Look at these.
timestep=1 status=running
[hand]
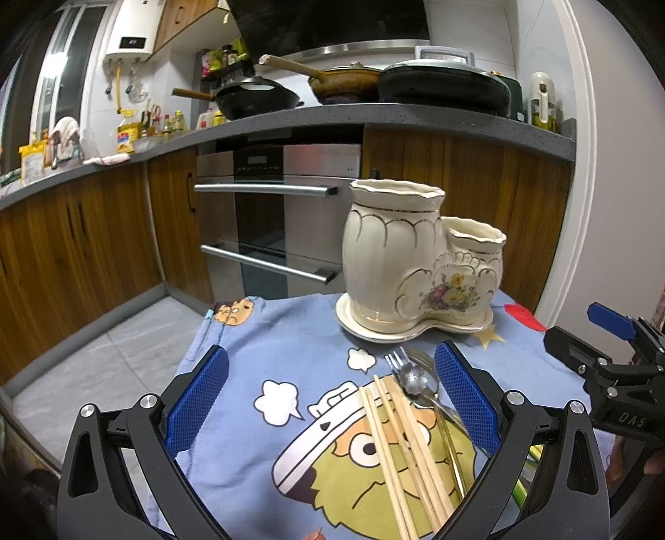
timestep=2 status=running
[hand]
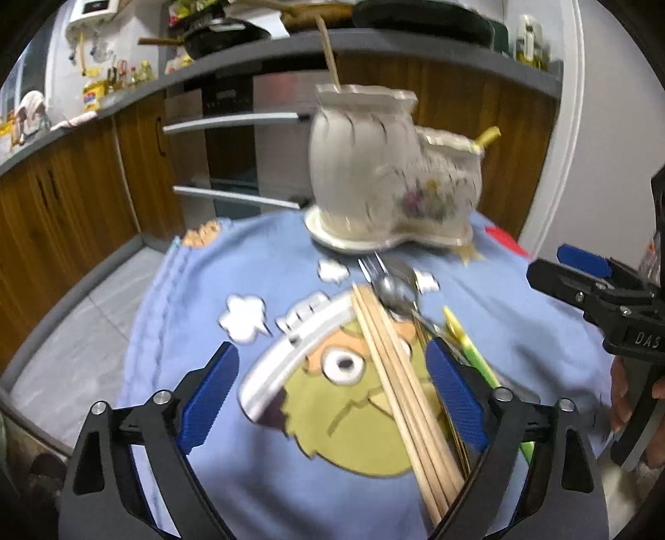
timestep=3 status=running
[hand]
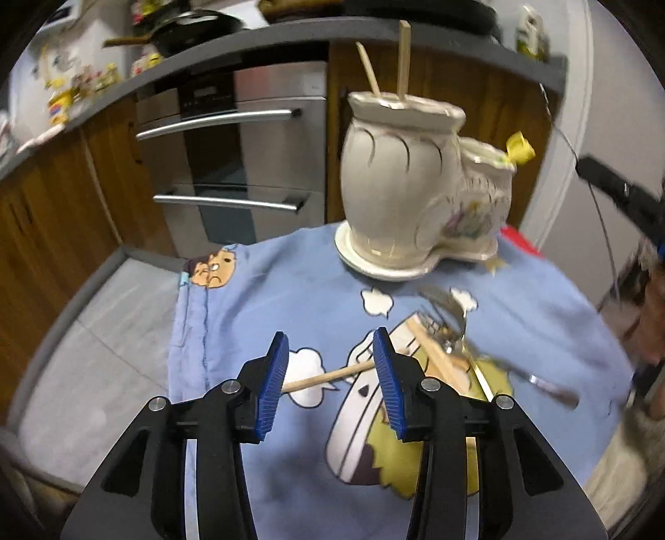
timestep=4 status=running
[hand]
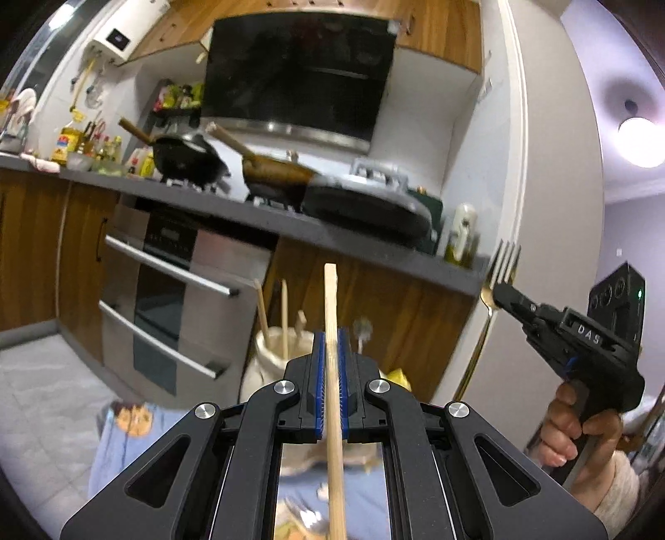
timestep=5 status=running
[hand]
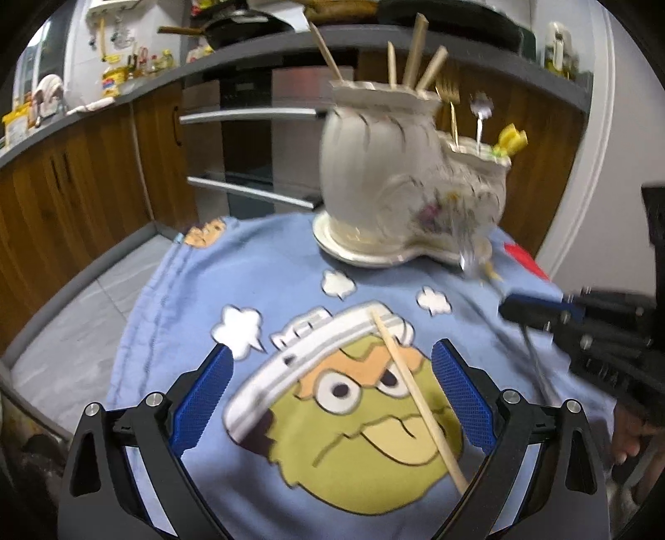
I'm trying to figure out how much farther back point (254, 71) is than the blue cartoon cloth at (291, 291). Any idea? 9.7in.
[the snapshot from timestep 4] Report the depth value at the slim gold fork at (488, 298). 7.4in.
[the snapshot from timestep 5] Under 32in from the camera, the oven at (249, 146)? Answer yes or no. Yes.
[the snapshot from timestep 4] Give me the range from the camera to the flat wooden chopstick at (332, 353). 4.5in.
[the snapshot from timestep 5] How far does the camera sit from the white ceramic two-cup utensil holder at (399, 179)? 6.2in.
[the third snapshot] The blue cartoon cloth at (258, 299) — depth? 7.8in.
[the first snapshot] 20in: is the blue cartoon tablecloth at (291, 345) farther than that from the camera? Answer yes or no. No.
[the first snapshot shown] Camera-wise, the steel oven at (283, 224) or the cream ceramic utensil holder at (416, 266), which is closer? The cream ceramic utensil holder.
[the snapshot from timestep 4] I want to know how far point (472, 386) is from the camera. 15.2in.
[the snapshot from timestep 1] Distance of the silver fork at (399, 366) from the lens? 7.8in.
